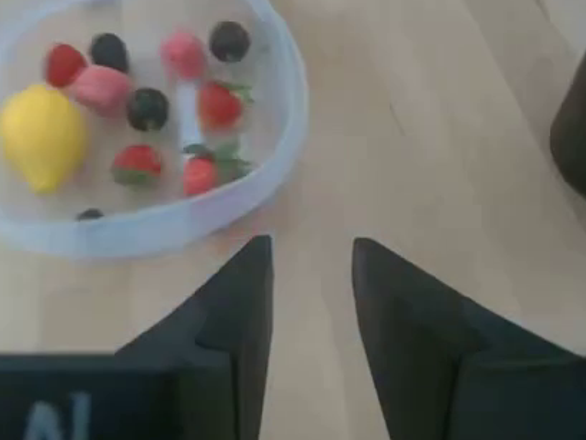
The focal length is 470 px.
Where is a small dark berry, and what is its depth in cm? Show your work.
Position in the image: (228, 42)
Edges: (209, 42), (250, 42)
Size in the image = 250 - 209 = 41 px
Real size: about 2.5 cm
Depth = focal length * real size / size in the image = 470 * 2.5 / 41 = 28.7 cm
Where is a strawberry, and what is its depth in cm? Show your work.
Position in the image: (136, 168)
Edges: (112, 165), (162, 165)
Size in the image = 162 - 112 = 50 px
Real size: about 2.7 cm
Depth = focal length * real size / size in the image = 470 * 2.7 / 50 = 25.4 cm
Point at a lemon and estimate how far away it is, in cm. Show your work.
Position in the image: (40, 122)
Edges: (12, 96), (72, 171)
Size in the image = sqrt((72 - 12)^2 + (171 - 96)^2) = 96 px
Real size: about 5.1 cm
Depth = focal length * real size / size in the image = 470 * 5.1 / 96 = 25.0 cm
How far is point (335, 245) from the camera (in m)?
0.25
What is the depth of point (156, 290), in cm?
23.9
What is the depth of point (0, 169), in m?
0.27
